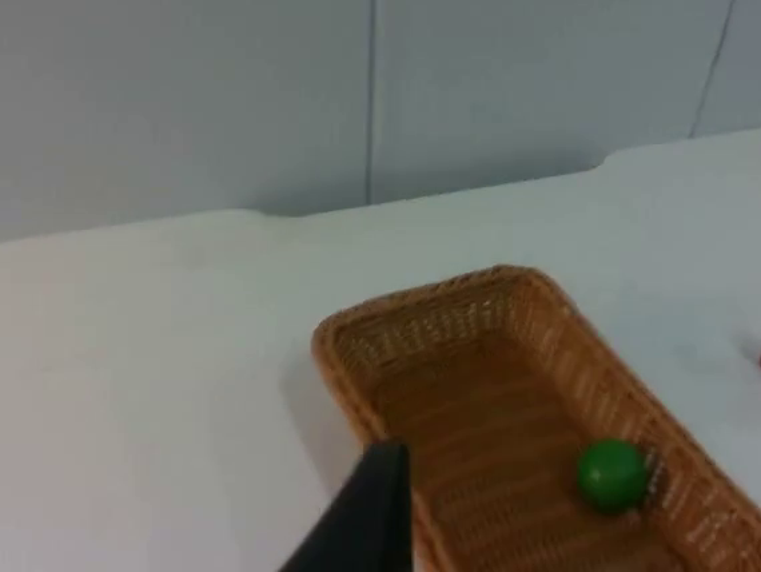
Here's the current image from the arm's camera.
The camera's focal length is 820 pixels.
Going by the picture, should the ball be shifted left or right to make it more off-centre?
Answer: Right.
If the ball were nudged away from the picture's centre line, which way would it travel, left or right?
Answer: Right.
